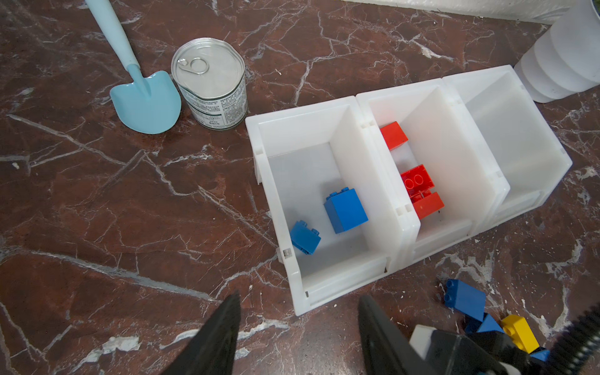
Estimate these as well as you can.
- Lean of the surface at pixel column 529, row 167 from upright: 1 degree
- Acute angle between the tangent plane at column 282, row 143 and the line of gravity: 0 degrees
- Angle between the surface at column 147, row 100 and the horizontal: 3 degrees
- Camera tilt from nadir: 19 degrees
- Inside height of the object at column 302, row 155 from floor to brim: 7.7 cm
